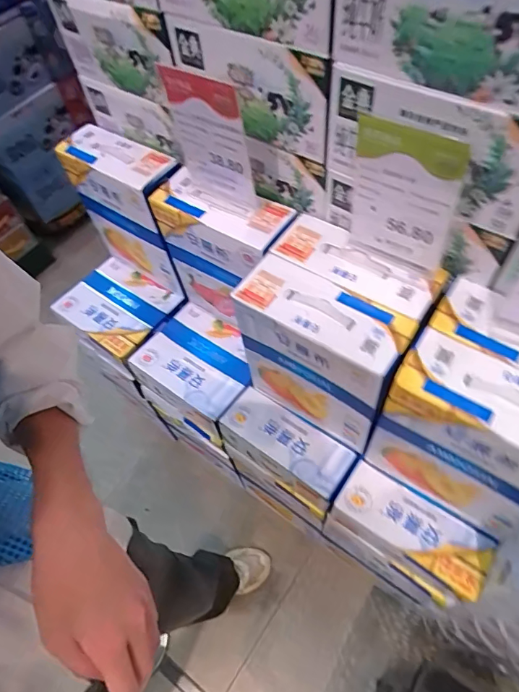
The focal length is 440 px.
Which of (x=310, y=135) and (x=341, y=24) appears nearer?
(x=341, y=24)

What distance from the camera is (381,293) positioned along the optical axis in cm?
66.6

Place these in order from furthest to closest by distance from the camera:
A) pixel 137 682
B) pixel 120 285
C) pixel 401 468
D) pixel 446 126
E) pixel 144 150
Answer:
pixel 120 285 > pixel 144 150 > pixel 401 468 > pixel 446 126 > pixel 137 682

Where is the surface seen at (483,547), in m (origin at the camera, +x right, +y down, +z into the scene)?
(0.393, 0.353, 0.756)

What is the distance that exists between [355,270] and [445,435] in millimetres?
280

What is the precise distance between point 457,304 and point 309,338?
220mm

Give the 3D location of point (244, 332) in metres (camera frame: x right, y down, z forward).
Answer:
(-0.025, -0.023, 0.762)

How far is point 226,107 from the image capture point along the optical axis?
634mm

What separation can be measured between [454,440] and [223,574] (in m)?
0.754

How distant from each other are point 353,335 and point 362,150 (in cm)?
25.1

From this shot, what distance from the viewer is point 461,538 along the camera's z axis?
0.765 m

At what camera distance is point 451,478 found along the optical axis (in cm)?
69.1

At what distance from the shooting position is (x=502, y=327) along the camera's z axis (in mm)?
601

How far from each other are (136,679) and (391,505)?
23.91 inches

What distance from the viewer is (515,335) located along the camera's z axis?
1.957 feet

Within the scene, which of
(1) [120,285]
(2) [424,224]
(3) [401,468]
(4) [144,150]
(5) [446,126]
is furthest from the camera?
(1) [120,285]

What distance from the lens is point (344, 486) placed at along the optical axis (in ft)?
2.668

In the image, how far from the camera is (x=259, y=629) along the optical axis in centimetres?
118.6

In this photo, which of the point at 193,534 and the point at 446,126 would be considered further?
the point at 193,534

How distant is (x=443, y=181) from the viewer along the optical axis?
0.530 metres

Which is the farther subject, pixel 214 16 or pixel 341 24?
pixel 214 16

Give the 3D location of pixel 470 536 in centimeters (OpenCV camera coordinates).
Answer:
(37.6, 33.8, 76.6)

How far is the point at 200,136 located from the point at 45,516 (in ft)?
2.017
